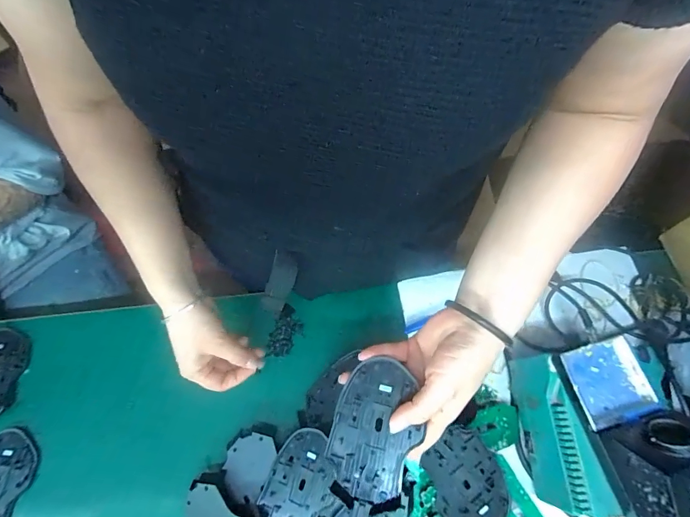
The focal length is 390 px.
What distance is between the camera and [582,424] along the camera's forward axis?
0.357 metres

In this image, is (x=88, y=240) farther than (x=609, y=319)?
Yes

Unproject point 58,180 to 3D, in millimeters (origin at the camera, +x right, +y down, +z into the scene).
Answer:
(-479, -130, 636)

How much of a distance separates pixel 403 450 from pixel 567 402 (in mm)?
168

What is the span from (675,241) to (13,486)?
871 millimetres

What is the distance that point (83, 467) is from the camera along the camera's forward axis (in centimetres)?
45.4

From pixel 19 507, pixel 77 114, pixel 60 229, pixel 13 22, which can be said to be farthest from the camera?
pixel 60 229

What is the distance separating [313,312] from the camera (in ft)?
1.671

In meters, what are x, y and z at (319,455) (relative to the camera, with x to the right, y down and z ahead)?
(-0.028, 0.210, 0.412)

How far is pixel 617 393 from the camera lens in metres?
0.363

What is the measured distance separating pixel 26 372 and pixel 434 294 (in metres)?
0.540

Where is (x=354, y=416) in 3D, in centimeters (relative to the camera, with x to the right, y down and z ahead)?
(0.8, 13.6, 33.3)

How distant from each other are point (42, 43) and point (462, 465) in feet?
1.708

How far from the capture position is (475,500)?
1.273 ft

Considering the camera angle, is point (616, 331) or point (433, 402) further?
point (616, 331)

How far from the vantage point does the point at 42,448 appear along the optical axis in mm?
451

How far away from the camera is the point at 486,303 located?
31.3 cm

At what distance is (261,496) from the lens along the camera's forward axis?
410mm

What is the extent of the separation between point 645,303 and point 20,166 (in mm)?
903

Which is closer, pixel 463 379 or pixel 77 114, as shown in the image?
pixel 463 379

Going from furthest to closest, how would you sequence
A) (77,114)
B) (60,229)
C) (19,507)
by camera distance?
(60,229)
(19,507)
(77,114)

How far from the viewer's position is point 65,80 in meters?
0.325

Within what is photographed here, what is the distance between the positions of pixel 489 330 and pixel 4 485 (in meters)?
0.561
